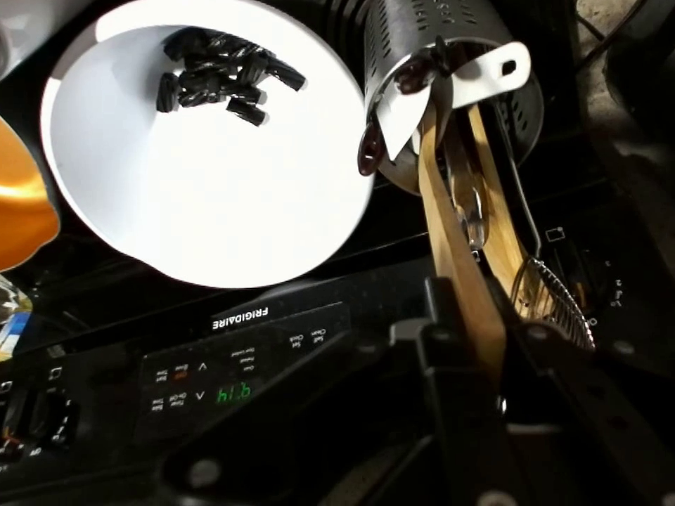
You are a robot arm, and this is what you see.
Which is closer to where the photo was taken from, point (x=155, y=31) or point (x=226, y=117)?

point (x=155, y=31)

Find the difference in distance from the camera, point (x=105, y=258) versus point (x=626, y=164). I need it in mm.

117

In this image, is point (x=148, y=465) over 670 mm away from the camera?

No

How much is the distance from point (x=626, y=164) to point (x=155, y=31)? I need it in mm.

520

